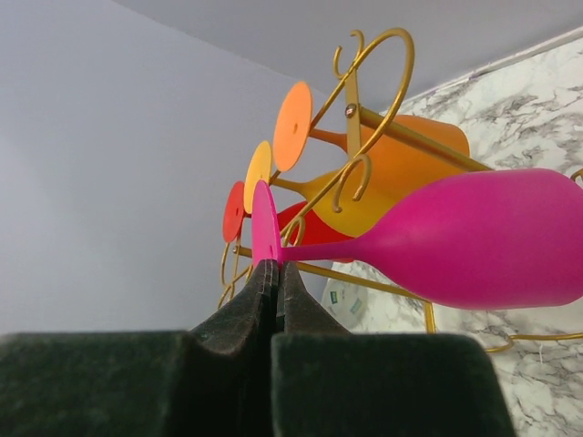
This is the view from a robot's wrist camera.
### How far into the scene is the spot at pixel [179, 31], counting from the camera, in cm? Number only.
79

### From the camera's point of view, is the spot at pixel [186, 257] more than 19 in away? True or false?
True

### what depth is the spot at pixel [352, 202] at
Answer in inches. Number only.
14

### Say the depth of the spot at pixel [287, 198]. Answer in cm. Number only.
90

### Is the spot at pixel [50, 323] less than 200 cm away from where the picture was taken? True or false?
True

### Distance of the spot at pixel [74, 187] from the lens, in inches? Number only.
29

